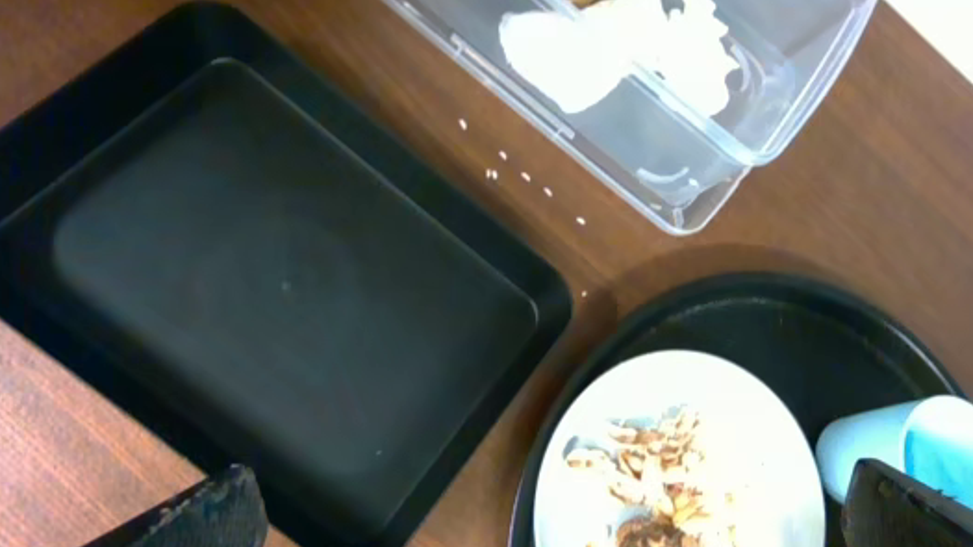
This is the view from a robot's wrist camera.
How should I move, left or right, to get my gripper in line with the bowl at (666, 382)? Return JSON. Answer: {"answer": "right"}
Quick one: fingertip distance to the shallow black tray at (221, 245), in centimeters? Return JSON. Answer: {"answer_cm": 30.3}
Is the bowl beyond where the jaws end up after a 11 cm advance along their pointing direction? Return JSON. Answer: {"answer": true}
